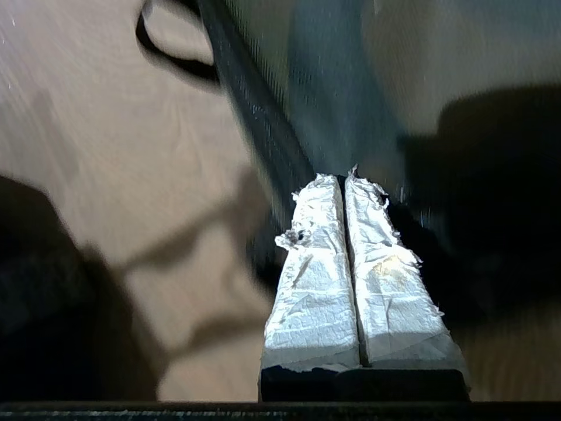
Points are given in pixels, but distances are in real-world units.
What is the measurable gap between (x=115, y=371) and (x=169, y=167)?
10.41 inches

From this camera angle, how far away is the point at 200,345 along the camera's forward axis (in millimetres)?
390

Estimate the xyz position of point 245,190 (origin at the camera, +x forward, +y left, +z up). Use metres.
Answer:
(0.328, 0.029, 0.017)

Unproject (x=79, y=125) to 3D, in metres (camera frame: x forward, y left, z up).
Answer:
(0.400, 0.205, 0.087)

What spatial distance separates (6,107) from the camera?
0.44 m

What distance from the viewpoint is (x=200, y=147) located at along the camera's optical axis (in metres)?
0.34

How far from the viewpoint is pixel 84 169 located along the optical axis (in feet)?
1.35

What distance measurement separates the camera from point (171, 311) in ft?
1.30

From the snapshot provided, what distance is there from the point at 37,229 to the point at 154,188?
187mm

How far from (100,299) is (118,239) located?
86 mm

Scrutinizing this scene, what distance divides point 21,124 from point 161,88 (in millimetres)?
205

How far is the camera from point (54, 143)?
42.2 centimetres

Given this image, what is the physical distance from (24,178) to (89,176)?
0.11m

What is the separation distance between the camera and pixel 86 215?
0.42 m

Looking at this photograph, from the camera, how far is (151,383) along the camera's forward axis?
43.6 cm

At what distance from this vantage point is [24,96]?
16.84 inches

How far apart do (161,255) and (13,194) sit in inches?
8.72

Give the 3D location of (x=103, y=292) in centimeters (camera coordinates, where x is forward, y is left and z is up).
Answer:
(43.8, 19.9, -9.3)

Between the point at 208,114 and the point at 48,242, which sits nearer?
the point at 208,114
